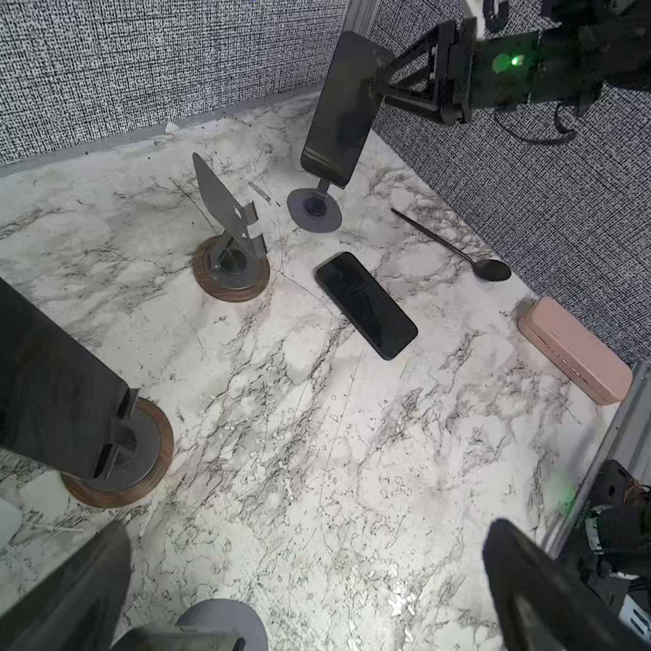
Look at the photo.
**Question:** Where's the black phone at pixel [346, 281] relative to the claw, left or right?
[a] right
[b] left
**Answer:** a

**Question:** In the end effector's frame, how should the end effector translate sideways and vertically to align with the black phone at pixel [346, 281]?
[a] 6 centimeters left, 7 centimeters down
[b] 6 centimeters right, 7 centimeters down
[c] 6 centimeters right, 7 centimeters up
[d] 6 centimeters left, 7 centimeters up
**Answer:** b

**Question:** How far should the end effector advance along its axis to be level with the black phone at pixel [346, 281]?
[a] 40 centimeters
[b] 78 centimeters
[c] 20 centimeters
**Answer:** a

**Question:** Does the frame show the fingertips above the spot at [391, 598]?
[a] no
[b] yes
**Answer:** b

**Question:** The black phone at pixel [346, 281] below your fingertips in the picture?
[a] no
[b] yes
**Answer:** a

